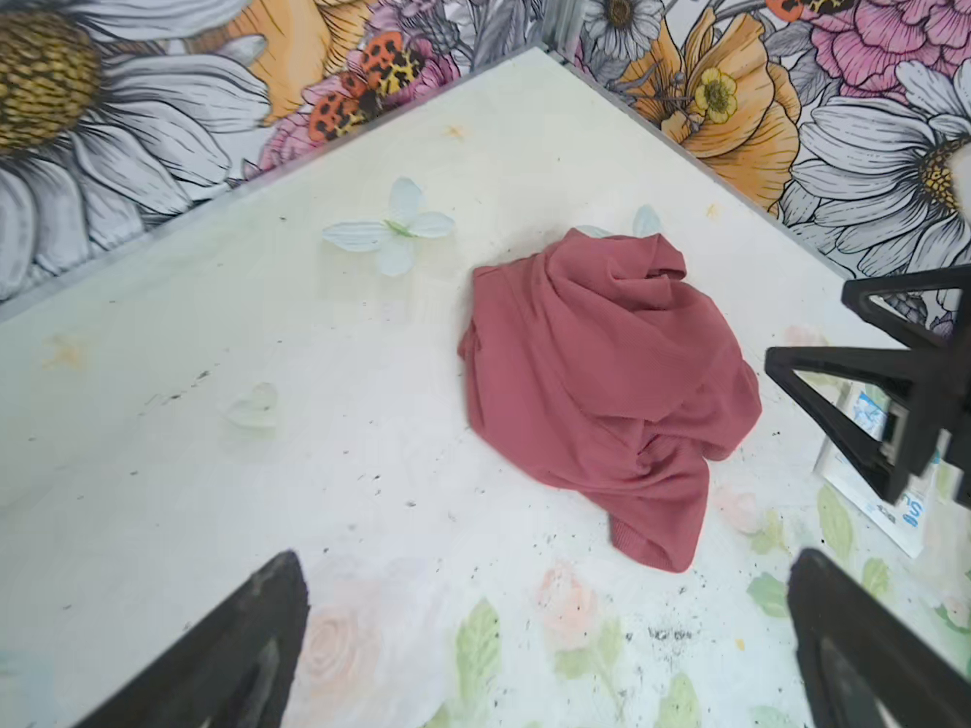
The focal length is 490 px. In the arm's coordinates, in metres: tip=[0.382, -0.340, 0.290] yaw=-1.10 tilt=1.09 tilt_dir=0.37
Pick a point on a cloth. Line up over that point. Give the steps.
Cloth: pixel (608, 377)
Spot straight below the gripper: (468, 647)
Error right in the image ~ 0.088 m
Error up in the image ~ 0.157 m
Image right, in the arm's axes = (cos(yaw), sin(yaw)) = (cos(-1.10), sin(-1.10)) = (0.454, -0.891)
Image up, in the arm's axes = (-sin(yaw), cos(yaw)) = (0.891, 0.454)
Move = error right * image right + error up * image up = 0.088 * (0.454, -0.891) + 0.157 * (0.891, 0.454) = (0.180, -0.007) m
New position = tip + move = (0.382, -0.340) + (0.180, -0.007) = (0.562, -0.347) m
Length of the move = sqrt(0.180**2 + (-0.007)**2) = 0.180 m
Lined up before the move (within 0.02 m)? 0.180 >= 0.02, so no
